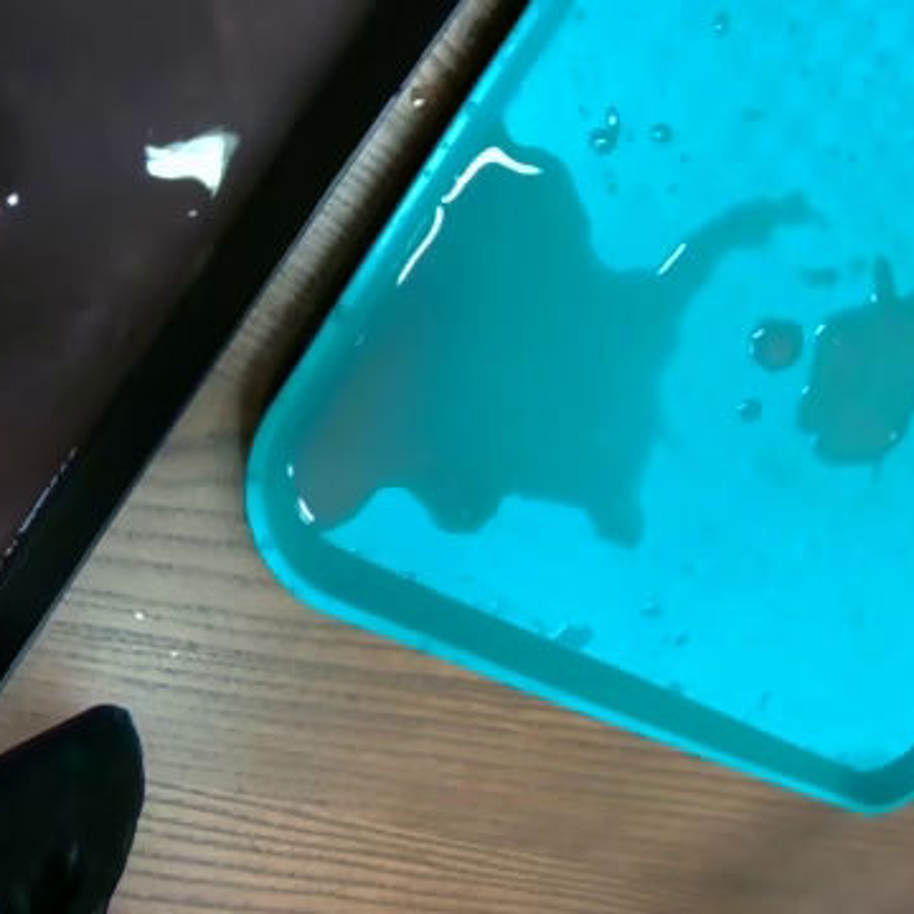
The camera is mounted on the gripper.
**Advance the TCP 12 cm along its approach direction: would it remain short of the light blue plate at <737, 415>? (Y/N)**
Y

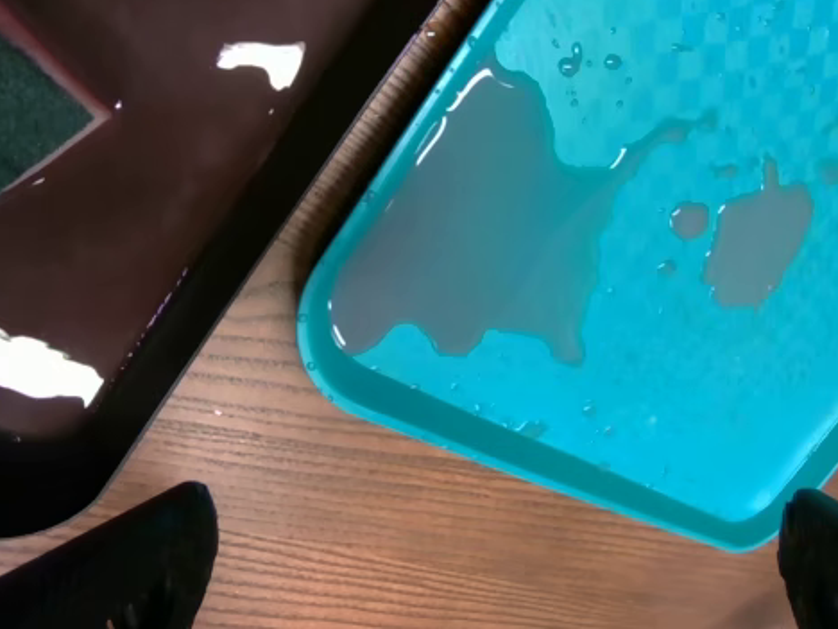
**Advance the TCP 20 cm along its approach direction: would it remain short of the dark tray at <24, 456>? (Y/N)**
N

